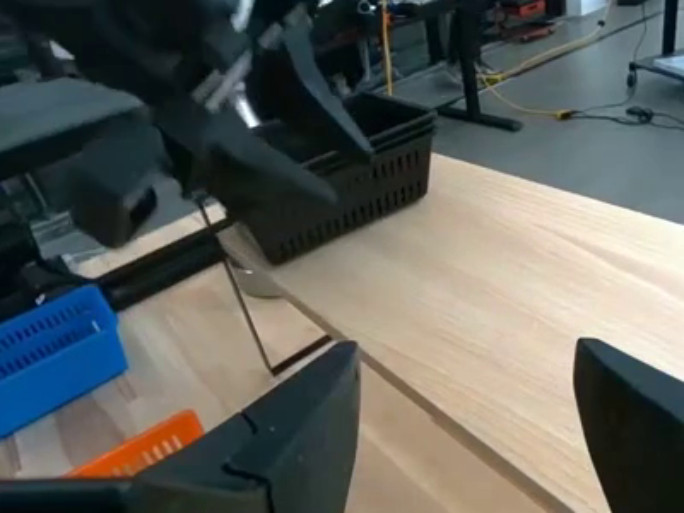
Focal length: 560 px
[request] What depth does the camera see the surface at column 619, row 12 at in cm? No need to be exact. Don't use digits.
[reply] Four hundred forty-two centimetres.
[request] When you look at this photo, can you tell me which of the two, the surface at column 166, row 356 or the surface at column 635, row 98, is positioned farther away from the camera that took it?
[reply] The surface at column 635, row 98.
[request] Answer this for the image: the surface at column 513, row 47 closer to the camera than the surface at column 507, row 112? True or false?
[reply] False.
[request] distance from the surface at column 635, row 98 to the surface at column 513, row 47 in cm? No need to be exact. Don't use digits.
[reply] One hundred forty-three centimetres.
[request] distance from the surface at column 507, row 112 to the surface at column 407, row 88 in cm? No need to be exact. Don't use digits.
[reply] Sixty-seven centimetres.
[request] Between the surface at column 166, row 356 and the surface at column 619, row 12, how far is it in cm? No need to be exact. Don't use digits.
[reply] Five hundred five centimetres.
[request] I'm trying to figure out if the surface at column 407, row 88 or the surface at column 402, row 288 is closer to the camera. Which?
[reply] The surface at column 402, row 288.
